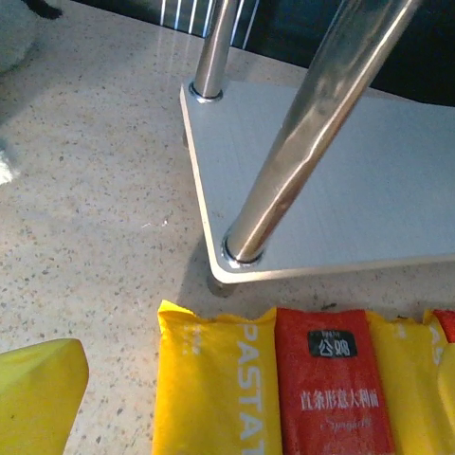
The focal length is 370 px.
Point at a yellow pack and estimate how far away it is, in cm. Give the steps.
Position in the image: (216, 407)
Edges: (158, 377), (276, 377)
Apparent size = 276 - 158 = 118 px
Physical size ~ 8.0 cm
Distance from the camera = focal length * physical size / apparent size = 370 * 8.0 / 118 = 25.1 cm
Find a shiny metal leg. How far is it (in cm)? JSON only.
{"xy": [206, 87], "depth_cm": 31.6}
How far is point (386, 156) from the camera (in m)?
0.362
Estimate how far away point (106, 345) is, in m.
0.257
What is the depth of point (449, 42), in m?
0.498
